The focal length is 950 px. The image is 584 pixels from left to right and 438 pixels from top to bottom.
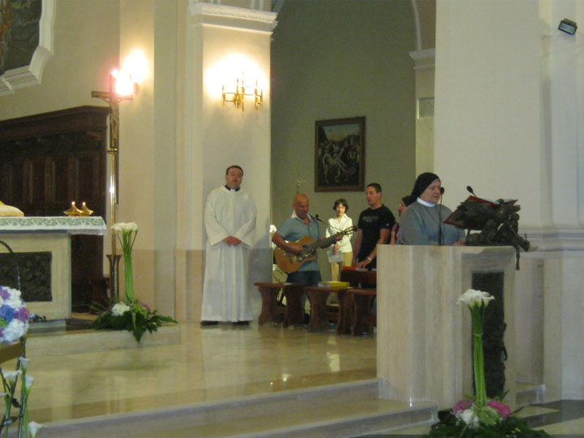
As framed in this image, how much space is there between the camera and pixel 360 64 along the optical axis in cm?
1633

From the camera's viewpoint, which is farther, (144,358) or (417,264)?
(144,358)

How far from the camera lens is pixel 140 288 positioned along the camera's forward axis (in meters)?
11.5

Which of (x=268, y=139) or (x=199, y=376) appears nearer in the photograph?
(x=199, y=376)

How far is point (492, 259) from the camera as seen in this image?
668 cm

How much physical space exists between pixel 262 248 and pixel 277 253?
78 centimetres

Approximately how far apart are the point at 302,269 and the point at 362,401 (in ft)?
13.1

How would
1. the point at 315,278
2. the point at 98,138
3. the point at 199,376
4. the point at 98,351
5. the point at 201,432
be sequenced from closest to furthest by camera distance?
the point at 201,432
the point at 199,376
the point at 98,351
the point at 315,278
the point at 98,138

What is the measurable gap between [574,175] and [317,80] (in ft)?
31.2

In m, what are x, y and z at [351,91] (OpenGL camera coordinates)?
(1.03, 2.21, -16.39)

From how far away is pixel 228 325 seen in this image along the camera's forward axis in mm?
10867

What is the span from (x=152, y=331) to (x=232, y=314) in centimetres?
197

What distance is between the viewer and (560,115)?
7836 mm

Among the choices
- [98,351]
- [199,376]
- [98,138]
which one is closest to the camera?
[199,376]

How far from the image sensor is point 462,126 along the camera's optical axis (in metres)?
8.08

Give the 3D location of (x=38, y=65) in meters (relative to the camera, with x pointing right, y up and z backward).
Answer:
(-3.97, 2.41, -14.84)

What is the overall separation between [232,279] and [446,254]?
4772mm

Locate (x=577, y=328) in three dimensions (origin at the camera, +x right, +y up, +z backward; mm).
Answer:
(2301, -878, -7629)

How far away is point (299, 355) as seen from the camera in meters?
8.30

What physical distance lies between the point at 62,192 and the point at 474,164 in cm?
783

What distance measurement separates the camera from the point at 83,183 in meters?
13.7

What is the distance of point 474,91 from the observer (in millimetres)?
8031

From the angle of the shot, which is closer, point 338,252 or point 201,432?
point 201,432
